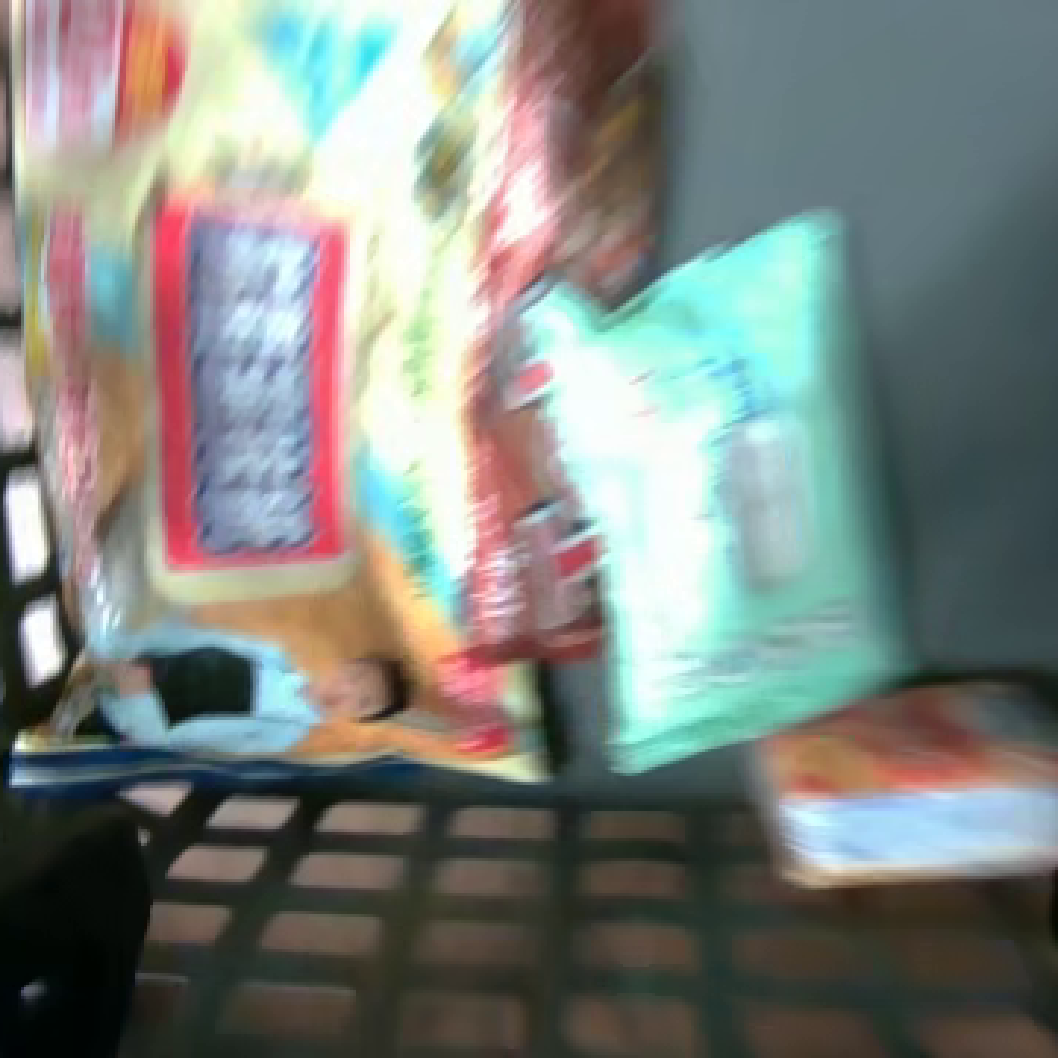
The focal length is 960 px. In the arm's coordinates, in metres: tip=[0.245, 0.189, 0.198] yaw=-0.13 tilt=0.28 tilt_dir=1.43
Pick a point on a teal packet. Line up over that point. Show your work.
Teal packet: pixel (697, 409)
Where the gripper would land: (591, 557)
Gap right in the image ≈ 0.026 m
Gap up in the image ≈ 0.038 m
Image right, in the arm's axes = (cos(yaw), sin(yaw)) = (cos(-0.13), sin(-0.13)) = (0.992, -0.130)
Image up, in the arm's axes = (-sin(yaw), cos(yaw)) = (0.130, 0.992)
Move = gap right × image right + gap up × image up = 0.026 × (0.992, -0.130) + 0.038 × (0.130, 0.992) = (0.031, 0.034) m
New position = tip + move = (0.245, 0.189) + (0.031, 0.034) = (0.276, 0.223) m
Length of the move = √(0.031² + 0.034²) = 0.046 m
Lined up already (within 0.02 m)? 0.046 ≥ 0.02, so no
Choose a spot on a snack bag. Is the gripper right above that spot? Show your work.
Snack bag: pixel (254, 210)
Where the gripper would land: (591, 557)
Gap right in the image ≈ -0.082 m
Gap up in the image ≈ 0.084 m
Image right, in the arm's axes = (cos(yaw), sin(yaw)) = (cos(-0.13), sin(-0.13)) = (0.992, -0.130)
Image up, in the arm's axes = (-sin(yaw), cos(yaw)) = (0.130, 0.992)
Move = gap right × image right + gap up × image up = -0.082 × (0.992, -0.130) + 0.084 × (0.130, 0.992) = (-0.070, 0.094) m
New position = tip + move = (0.245, 0.189) + (-0.070, 0.094) = (0.175, 0.283) m
Length of the move = √((-0.070)² + 0.094²) = 0.117 m
Lined up (within 0.02 m)? 0.117 ≥ 0.02, so no
